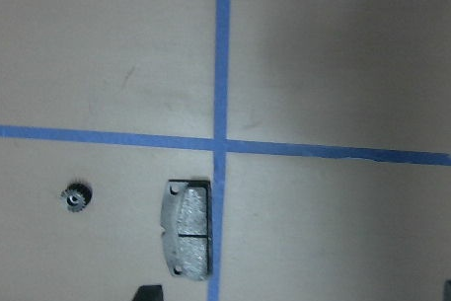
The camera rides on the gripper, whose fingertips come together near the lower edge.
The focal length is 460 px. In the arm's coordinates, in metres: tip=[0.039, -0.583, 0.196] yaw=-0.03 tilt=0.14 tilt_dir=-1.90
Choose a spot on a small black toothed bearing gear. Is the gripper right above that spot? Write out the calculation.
Small black toothed bearing gear: pixel (77, 195)
Where the gripper would land: (293, 139)
Offset right in the image: about -0.171 m
Offset up in the image: about -0.042 m
Image right, in the arm's axes = (cos(yaw), sin(yaw)) = (cos(-0.03), sin(-0.03)) = (1.000, -0.030)
Image up, in the arm's axes = (-sin(yaw), cos(yaw)) = (0.030, 1.000)
Move = offset right * image right + offset up * image up = -0.171 * (1.000, -0.030) + (-0.042) * (0.030, 1.000) = (-0.172, -0.037) m
Goal = tip + move = (0.039, -0.583) + (-0.172, -0.037) = (-0.133, -0.620) m
Distance to move = sqrt((-0.172)^2 + (-0.037)^2) = 0.176 m
Lined up (within 0.02 m)? 0.176 >= 0.02, so no
